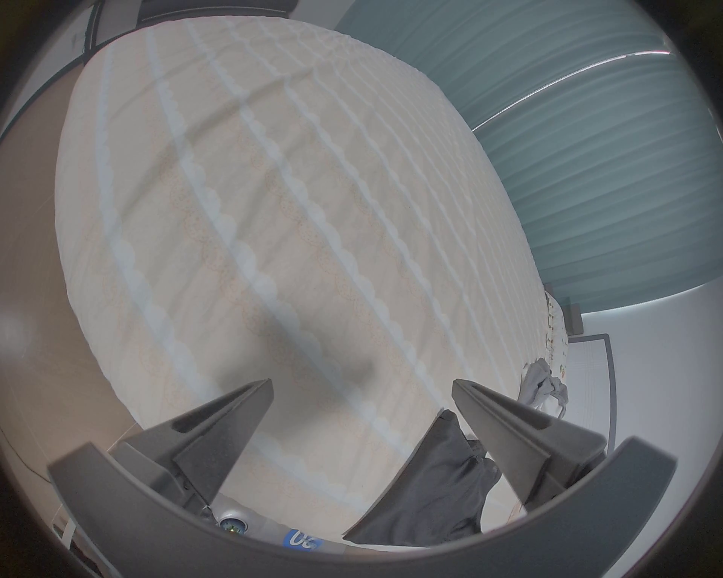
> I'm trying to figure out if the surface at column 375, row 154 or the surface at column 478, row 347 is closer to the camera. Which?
The surface at column 375, row 154
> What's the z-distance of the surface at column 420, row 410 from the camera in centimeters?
20.1 centimetres
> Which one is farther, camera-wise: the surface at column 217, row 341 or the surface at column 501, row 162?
The surface at column 501, row 162
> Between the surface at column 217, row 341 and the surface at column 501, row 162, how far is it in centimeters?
169.3 centimetres
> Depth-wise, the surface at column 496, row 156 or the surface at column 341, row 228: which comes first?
The surface at column 341, row 228
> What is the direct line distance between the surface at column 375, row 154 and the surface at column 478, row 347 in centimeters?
35.2 centimetres
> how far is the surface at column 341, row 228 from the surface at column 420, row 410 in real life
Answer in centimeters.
22.0 centimetres
